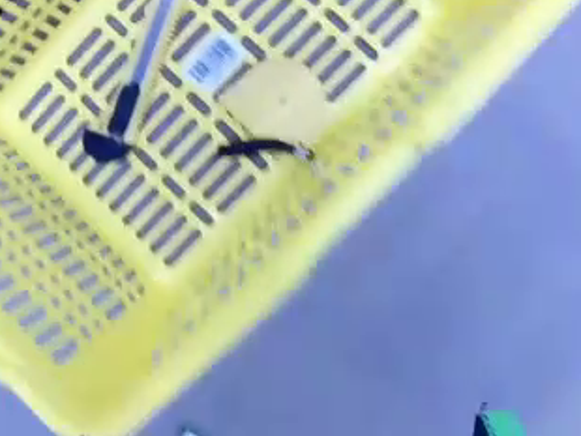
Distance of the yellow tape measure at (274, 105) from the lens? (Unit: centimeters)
43.4
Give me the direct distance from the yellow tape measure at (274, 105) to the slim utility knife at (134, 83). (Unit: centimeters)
9.7
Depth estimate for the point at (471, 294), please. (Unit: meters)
0.470
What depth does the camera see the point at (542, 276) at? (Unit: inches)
18.4
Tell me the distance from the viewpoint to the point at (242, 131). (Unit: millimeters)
455
